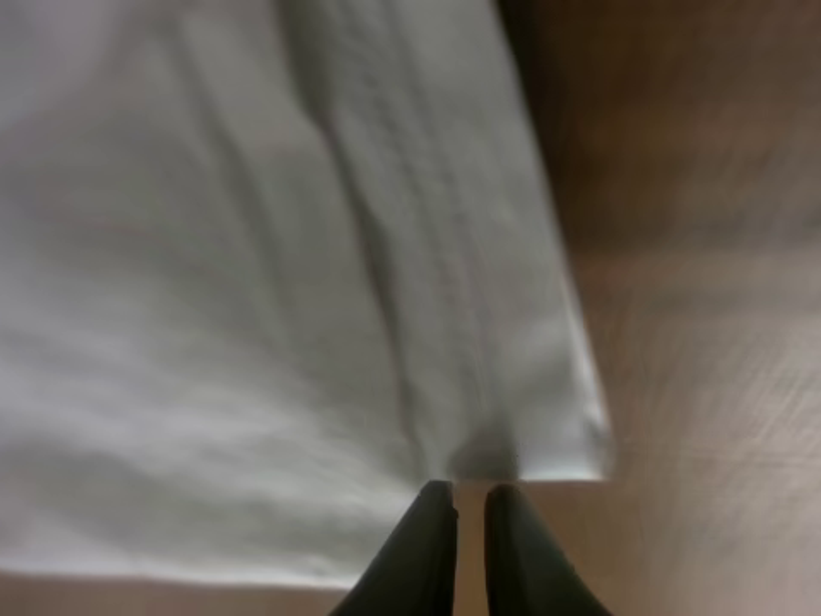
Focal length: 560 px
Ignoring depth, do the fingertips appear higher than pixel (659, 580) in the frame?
Yes
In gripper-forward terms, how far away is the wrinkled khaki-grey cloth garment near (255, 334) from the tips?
2.1 centimeters
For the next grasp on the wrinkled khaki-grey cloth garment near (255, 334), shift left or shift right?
Left
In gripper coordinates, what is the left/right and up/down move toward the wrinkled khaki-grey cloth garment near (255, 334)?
4.0 centimeters to the left and 2.3 centimeters up
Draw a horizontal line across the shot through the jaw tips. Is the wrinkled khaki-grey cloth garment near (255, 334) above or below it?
Above
